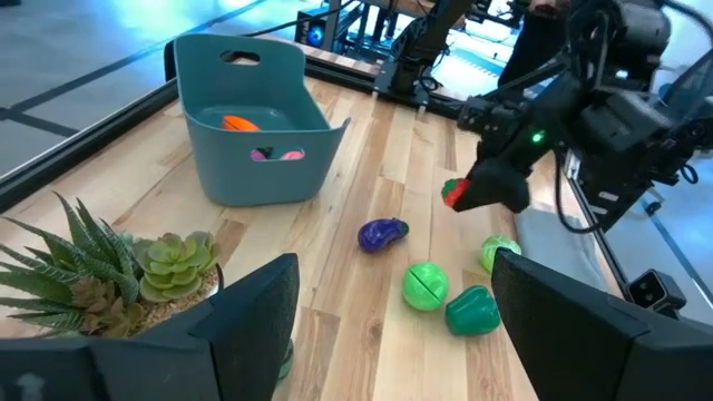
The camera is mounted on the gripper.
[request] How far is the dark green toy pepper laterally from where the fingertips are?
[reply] 10.3 cm to the right
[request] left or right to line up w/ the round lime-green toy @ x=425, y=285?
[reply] Right
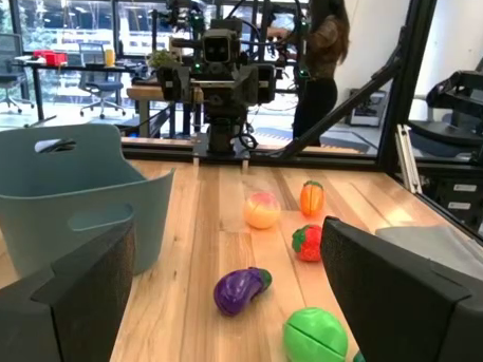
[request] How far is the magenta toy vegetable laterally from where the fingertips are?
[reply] 3.8 cm to the right
